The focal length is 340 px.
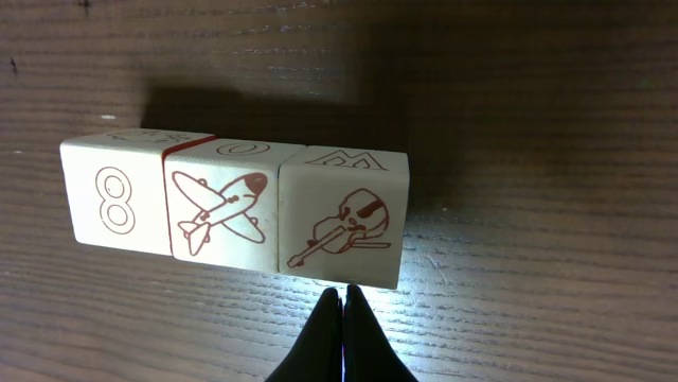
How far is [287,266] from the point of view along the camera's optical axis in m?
0.088

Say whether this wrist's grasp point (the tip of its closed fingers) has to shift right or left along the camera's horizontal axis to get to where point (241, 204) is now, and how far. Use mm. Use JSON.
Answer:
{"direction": "left", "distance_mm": 23}

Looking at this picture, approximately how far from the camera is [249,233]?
8.7cm

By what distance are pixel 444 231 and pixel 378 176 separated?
4.4 centimetres

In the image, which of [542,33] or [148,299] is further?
[148,299]

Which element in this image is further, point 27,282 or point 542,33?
point 27,282

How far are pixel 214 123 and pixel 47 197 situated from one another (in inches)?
3.17

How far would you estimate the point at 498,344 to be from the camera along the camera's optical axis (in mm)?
117

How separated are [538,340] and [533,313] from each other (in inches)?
0.41

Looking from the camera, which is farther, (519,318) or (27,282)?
(27,282)

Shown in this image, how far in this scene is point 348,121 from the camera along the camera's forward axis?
10.5cm

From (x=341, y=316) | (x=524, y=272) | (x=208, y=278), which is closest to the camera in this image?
(x=341, y=316)

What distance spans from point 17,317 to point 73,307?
0.109 feet

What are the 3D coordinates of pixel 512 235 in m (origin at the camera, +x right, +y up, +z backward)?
(0.055, -0.014, -0.106)

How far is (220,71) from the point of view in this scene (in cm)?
10.8

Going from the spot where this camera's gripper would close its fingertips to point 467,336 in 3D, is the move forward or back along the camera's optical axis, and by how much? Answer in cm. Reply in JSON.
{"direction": "forward", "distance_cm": 2.4}

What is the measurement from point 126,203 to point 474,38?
0.103m

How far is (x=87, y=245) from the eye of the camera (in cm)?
13.7

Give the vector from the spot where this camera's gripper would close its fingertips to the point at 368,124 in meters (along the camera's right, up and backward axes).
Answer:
(0.010, 0.054, -0.010)

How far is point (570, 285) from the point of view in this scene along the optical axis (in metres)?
0.107

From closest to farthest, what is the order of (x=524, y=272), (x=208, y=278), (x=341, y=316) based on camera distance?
(x=341, y=316)
(x=524, y=272)
(x=208, y=278)

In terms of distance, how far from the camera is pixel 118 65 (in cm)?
11.3

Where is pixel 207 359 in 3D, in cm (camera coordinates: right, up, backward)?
(-5.4, -7.1, -14.3)

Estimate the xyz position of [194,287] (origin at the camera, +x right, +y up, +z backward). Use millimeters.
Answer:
(-55, -38, -133)

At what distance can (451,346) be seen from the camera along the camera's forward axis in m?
0.121

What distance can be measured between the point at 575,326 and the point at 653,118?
67 mm

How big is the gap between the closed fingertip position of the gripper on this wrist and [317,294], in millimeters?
30
